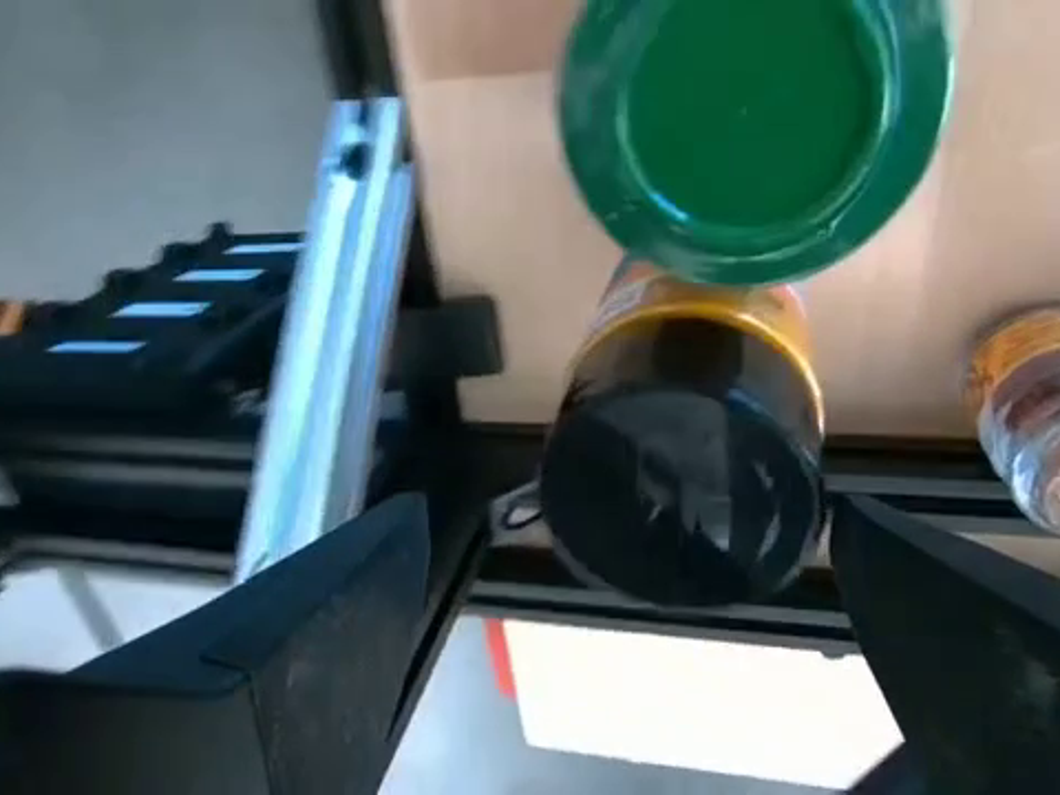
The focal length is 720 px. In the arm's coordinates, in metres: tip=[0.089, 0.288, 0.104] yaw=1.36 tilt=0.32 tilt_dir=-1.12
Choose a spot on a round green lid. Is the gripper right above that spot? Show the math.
Round green lid: at (751, 122)
Going straight down, the gripper lands at: (645, 483)
Offset right in the image: about 0.009 m
Offset up in the image: about 0.056 m
Image right, in the arm's axes = (cos(yaw), sin(yaw)) = (cos(1.36), sin(1.36)) = (0.209, 0.978)
Image up, in the arm's axes = (-sin(yaw), cos(yaw)) = (-0.978, 0.209)
Move = offset right * image right + offset up * image up = 0.009 * (0.209, 0.978) + 0.056 * (-0.978, 0.209) = (-0.053, 0.021) m
Target = tip + move = (0.089, 0.288) + (-0.053, 0.021) = (0.036, 0.309) m
Length of the move = sqrt((-0.053)^2 + 0.021^2) = 0.057 m
Lined up (within 0.02 m)? 0.057 >= 0.02, so no
